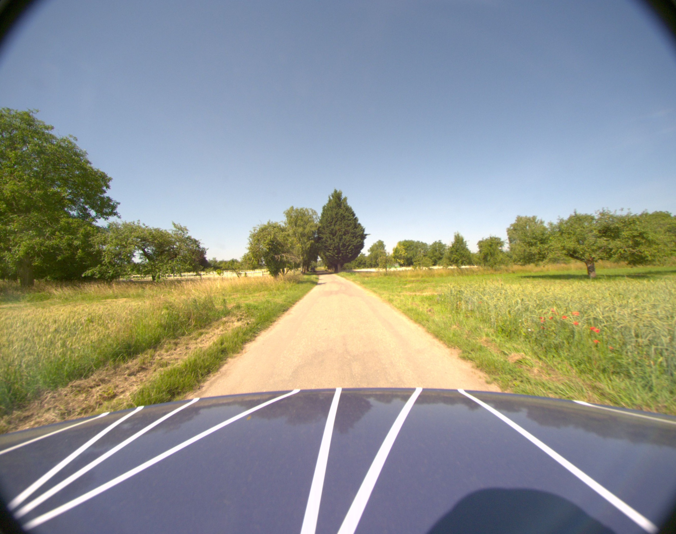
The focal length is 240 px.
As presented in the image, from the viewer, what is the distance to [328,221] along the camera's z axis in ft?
164

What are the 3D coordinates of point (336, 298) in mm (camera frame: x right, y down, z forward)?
(-145, 1467, 12071)

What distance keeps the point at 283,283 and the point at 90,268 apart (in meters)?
17.0

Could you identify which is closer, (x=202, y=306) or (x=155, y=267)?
(x=202, y=306)

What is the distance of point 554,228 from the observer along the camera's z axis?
19045 millimetres

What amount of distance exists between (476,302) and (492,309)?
66cm

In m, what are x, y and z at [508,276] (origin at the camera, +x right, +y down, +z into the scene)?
(16.24, 0.65, 22.75)

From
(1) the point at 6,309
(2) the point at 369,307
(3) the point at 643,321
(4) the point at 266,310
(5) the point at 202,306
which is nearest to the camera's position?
(3) the point at 643,321

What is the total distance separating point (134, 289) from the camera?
17.7 meters

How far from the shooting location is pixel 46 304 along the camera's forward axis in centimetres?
1481

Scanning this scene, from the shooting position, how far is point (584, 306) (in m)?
4.11

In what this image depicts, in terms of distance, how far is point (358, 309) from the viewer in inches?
351

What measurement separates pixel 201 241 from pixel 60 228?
888 cm

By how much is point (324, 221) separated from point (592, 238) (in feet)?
131

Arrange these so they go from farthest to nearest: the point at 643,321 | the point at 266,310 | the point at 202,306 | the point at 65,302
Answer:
the point at 65,302 → the point at 266,310 → the point at 202,306 → the point at 643,321

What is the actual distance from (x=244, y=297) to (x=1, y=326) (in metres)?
9.49

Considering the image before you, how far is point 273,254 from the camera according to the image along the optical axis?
811 inches

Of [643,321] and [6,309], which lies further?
[6,309]

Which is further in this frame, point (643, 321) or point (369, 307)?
point (369, 307)

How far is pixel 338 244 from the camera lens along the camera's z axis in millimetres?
47865

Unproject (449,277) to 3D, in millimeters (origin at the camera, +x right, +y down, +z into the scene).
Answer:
(12238, 841, 26383)

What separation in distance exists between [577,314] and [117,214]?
3208 centimetres

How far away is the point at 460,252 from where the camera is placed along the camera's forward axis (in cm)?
3045
